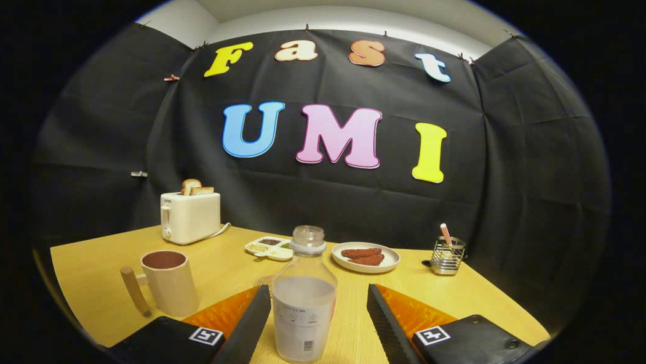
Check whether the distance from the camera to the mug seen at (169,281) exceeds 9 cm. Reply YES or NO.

YES.

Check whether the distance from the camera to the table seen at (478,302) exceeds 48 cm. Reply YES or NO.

NO.

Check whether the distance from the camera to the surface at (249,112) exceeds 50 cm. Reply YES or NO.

YES.

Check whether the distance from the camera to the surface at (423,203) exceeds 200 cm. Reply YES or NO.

NO.

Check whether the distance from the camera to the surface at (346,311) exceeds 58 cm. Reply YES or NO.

NO.

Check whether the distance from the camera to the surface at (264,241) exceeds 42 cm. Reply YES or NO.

YES.

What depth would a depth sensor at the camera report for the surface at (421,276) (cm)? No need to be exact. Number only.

39

